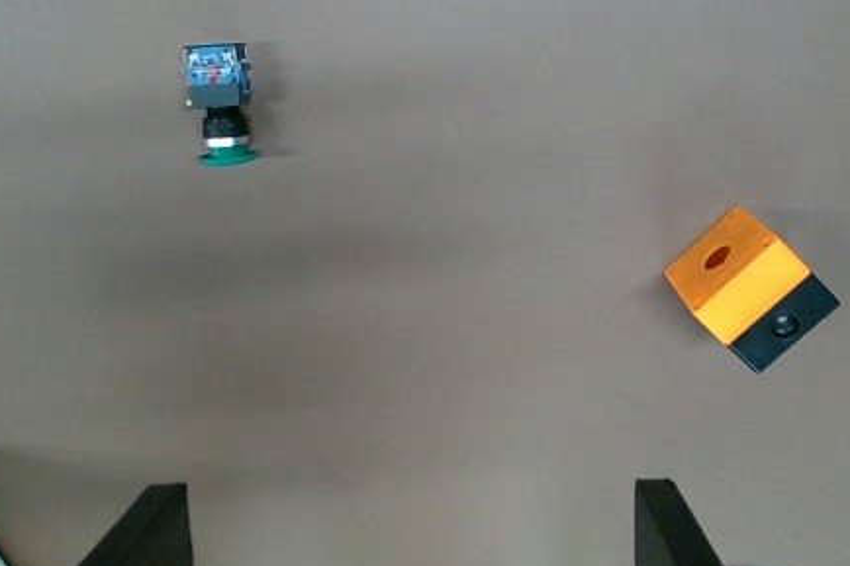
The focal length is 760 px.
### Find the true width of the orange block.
About 7.0 cm.

